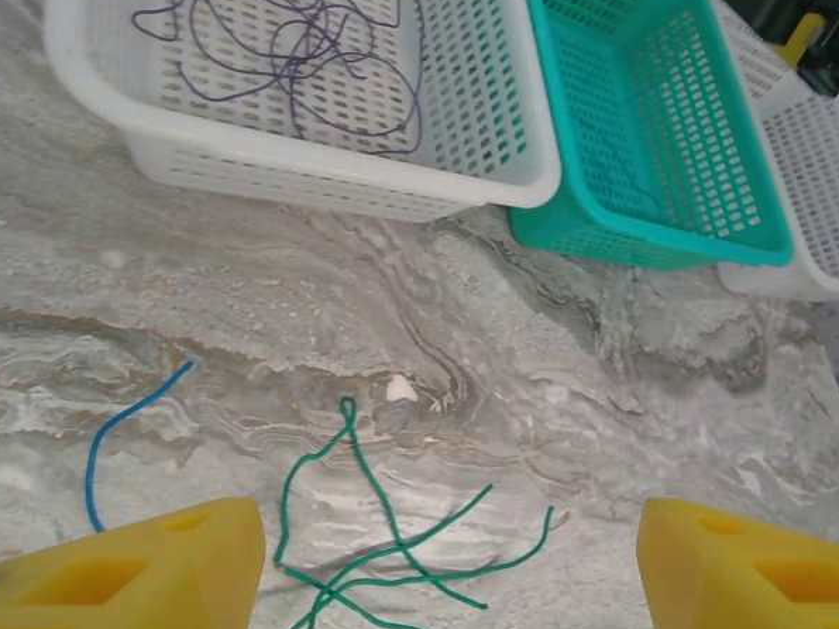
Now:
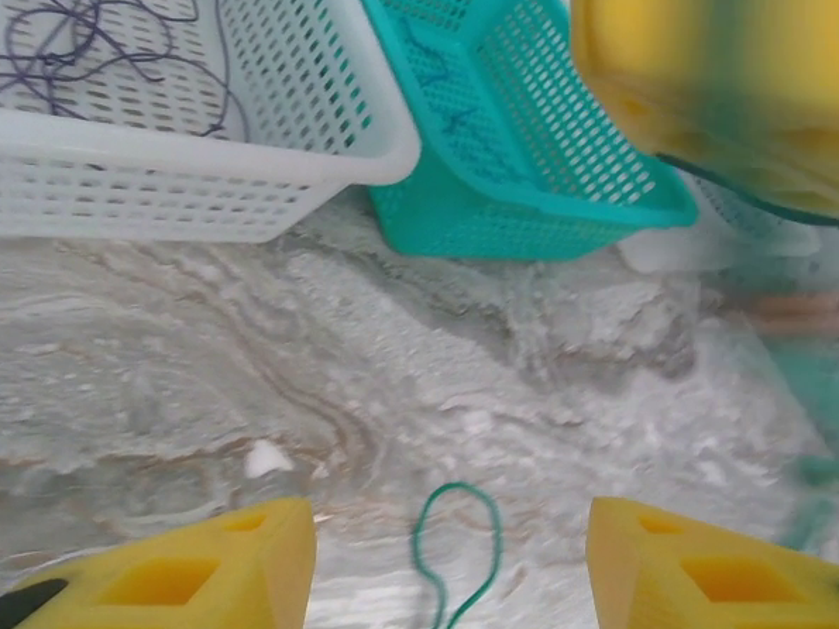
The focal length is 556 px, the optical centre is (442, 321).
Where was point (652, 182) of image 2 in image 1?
[758, 217]
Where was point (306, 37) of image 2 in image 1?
[484, 61]
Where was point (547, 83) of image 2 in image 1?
[684, 103]
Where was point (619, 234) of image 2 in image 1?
[716, 260]
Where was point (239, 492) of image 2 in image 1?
[379, 409]
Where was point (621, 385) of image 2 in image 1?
[686, 389]
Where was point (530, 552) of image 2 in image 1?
[577, 503]
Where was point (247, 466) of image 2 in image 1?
[387, 391]
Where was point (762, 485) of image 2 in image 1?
[797, 503]
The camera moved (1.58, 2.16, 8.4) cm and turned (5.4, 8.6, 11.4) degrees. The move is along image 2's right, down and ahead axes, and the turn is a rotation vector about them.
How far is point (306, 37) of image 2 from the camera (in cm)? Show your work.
Same point in image 1: (484, 61)
Lens distortion: small
With the camera's turn undone = (484, 61) rotated by (-5.4, -8.6, -11.4) degrees = (355, 126)
Shift in y = 126 − 37 = 89 px
Pixels from centre = 126 − 321 = -195 px
Depth = (focal length × move down − pixels from centre × move ahead) ÷ shift = (556 × 2.16 − (-195) × 8.4) ÷ 89 = (1200.96 − (-1638)) ÷ 89 = 2838.96 ÷ 89 = 31.9 cm
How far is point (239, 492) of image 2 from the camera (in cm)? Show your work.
Same point in image 1: (379, 409)
Lens distortion: small
With the camera's turn undone = (379, 409) rotated by (-5.4, -8.6, -11.4) degrees = (316, 486)
Shift in x = 316 − 239 = 77 px
Pixels from centre = 316 − 442 = -126 px
Depth = (focal length × move right − pixels from centre × move ahead) ÷ shift = (556 × 1.58 − (-126) × 8.4) ÷ 77 = (878.48 − (-1058.4)) ÷ 77 = 1936.88 ÷ 77 = 25.2 cm
